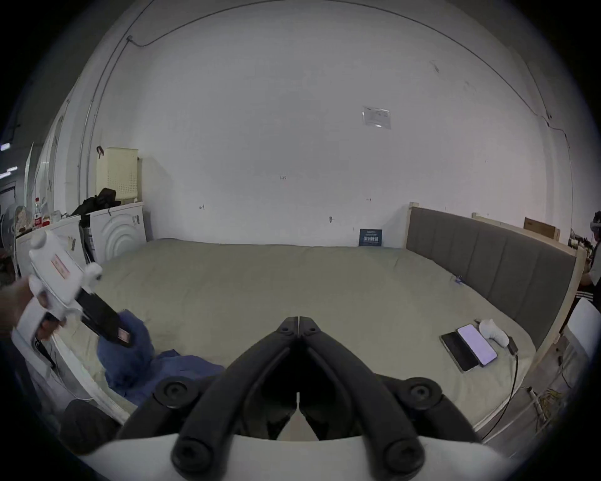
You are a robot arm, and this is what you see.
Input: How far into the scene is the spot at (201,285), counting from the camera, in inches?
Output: About 24.1 inches
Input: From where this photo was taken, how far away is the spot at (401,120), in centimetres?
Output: About 102.0 centimetres
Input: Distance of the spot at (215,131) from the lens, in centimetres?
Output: About 107.4 centimetres
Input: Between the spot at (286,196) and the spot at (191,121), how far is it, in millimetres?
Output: About 1026 millimetres
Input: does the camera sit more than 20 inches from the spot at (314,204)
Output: Yes
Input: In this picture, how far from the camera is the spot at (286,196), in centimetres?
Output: About 119.9 centimetres
